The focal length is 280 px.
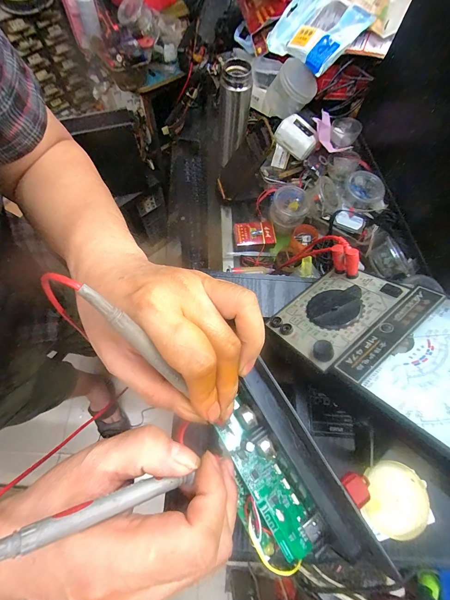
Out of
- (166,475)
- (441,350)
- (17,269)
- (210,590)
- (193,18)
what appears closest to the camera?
(166,475)

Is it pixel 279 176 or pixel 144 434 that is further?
pixel 279 176

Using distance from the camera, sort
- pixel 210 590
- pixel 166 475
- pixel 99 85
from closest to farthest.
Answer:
pixel 166 475 → pixel 99 85 → pixel 210 590

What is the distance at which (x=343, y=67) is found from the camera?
56.7 centimetres

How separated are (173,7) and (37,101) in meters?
0.88

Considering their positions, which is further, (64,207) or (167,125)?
(167,125)

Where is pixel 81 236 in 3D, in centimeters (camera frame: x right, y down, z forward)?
(-12.0, -5.3, 23.3)

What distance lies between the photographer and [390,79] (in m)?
0.53

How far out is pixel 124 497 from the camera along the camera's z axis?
143mm

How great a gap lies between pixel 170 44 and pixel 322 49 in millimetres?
531

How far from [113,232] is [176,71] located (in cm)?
91.4

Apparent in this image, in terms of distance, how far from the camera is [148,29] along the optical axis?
805mm

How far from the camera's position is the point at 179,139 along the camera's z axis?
93.4cm

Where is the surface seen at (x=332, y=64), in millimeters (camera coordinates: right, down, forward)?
(216, -472, 559)

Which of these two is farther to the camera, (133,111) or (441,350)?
(133,111)

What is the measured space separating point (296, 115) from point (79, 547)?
716mm

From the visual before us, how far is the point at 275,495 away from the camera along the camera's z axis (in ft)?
0.64

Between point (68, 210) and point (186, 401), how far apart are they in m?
0.21

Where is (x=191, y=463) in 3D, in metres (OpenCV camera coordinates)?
(-0.019, 0.094, 0.160)

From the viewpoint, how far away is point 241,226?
61.9cm

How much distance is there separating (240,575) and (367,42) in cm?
169.5

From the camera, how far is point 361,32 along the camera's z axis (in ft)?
1.89

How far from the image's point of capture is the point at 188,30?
82.6 centimetres
